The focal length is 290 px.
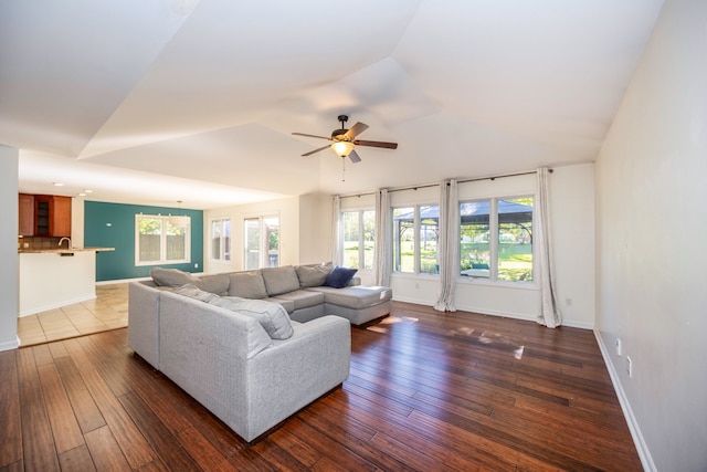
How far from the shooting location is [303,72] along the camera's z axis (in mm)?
2438

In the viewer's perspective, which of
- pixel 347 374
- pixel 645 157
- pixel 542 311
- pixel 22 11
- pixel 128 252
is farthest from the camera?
pixel 128 252

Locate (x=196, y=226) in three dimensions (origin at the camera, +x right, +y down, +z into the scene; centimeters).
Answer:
(-564, -36, 1023)

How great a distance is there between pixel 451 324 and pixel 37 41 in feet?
16.7

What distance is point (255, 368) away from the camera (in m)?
1.88

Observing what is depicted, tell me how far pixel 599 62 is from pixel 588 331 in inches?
154

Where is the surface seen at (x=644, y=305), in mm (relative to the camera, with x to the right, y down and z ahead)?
(1878, 449, 1842)

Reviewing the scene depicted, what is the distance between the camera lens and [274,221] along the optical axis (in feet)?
27.3

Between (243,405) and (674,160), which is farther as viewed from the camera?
(243,405)

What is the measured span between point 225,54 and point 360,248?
19.0ft

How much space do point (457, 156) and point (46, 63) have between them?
4.79 metres

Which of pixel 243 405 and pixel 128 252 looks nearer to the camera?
pixel 243 405

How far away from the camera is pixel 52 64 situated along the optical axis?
1.64m

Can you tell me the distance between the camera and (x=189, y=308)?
237cm

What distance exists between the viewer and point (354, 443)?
6.24 ft

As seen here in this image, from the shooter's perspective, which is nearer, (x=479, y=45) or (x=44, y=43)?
(x=44, y=43)

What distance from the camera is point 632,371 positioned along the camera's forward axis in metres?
2.12

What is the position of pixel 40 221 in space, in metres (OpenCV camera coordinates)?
(-7.51, -0.34, 6.84)

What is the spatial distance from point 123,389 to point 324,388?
5.93 feet

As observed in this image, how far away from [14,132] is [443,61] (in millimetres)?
4190

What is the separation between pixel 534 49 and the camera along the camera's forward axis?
6.39ft

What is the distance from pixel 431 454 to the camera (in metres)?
1.81

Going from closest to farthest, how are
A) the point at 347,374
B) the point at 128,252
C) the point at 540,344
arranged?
the point at 347,374
the point at 540,344
the point at 128,252
